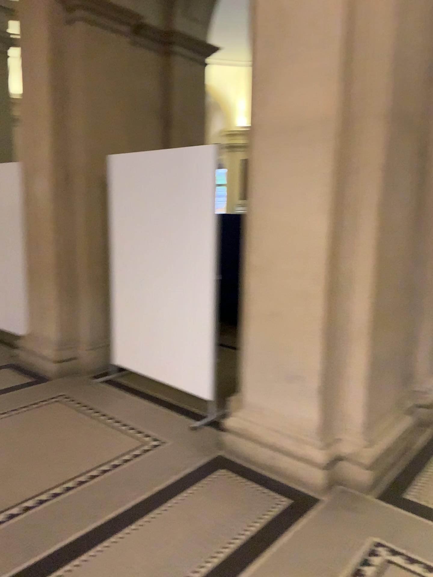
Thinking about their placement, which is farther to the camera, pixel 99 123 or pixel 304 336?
pixel 99 123

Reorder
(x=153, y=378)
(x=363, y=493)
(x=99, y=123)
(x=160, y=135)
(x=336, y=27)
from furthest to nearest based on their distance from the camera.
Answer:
(x=160, y=135)
(x=99, y=123)
(x=153, y=378)
(x=363, y=493)
(x=336, y=27)

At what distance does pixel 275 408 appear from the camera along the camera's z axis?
2803 millimetres

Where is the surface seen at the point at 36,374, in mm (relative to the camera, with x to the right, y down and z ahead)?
(-1585, 764, 4188)

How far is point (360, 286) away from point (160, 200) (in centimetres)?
171

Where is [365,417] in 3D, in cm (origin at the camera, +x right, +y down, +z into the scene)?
(82, 73, 267)

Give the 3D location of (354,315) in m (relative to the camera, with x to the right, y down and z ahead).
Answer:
(0.75, 0.16, 2.61)

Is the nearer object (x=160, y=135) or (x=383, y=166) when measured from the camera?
(x=383, y=166)

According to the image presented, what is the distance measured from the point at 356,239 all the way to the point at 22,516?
7.20ft

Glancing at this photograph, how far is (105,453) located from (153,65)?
3.58 meters

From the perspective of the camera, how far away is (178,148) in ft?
11.3

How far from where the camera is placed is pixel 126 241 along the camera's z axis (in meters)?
3.94

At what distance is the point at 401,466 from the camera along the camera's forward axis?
2.80 metres

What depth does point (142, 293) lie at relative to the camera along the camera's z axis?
12.7ft

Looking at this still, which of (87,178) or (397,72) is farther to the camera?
(87,178)

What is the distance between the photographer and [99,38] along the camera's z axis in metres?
4.05

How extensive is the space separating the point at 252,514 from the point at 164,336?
1666 mm

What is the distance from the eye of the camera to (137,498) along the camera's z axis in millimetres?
2498

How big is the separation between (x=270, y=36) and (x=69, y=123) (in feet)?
7.09

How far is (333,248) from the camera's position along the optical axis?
257cm

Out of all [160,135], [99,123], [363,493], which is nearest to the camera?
[363,493]

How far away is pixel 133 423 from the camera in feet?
11.0

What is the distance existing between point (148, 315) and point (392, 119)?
2291 mm
